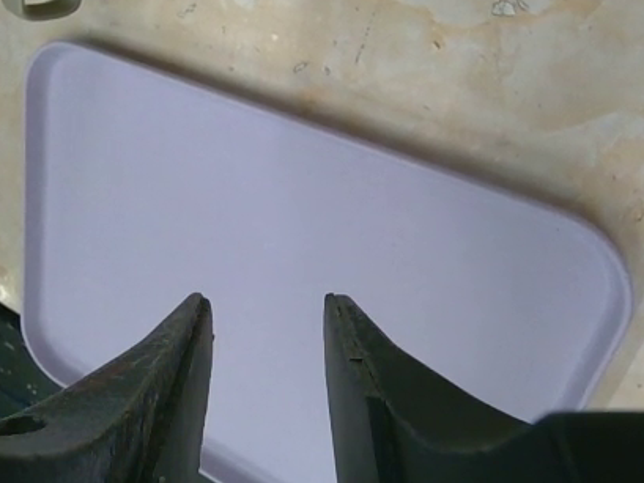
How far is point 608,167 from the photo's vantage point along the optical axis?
8.90 inches

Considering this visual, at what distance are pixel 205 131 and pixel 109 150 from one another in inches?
2.56

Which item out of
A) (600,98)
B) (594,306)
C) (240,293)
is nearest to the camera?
(600,98)

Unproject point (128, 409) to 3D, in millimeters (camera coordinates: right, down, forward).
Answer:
(-24, 21, 77)

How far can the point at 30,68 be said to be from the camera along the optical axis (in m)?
0.31

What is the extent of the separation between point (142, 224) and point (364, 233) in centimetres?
12.9

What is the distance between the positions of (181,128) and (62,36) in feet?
0.29

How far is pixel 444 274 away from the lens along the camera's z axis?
0.870ft

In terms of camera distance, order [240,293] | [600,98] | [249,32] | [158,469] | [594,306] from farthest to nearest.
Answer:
[240,293]
[249,32]
[594,306]
[600,98]
[158,469]

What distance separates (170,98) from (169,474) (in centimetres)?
23.6

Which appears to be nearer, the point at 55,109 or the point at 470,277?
the point at 470,277

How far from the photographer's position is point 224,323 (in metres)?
0.33

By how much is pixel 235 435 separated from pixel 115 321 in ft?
0.32

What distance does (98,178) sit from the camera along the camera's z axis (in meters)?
0.33

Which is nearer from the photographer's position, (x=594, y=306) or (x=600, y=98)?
(x=600, y=98)

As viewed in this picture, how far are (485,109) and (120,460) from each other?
8.15 inches

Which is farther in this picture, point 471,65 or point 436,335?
point 436,335

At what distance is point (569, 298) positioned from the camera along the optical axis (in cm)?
24.6

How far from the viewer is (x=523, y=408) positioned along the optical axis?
0.888 feet

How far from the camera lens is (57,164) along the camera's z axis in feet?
1.12

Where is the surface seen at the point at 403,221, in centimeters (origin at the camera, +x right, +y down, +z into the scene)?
(3.4, -0.9, 26.4)

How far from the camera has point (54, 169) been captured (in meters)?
0.34

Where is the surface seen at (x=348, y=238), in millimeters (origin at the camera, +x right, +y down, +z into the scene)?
(12, -2, 279)
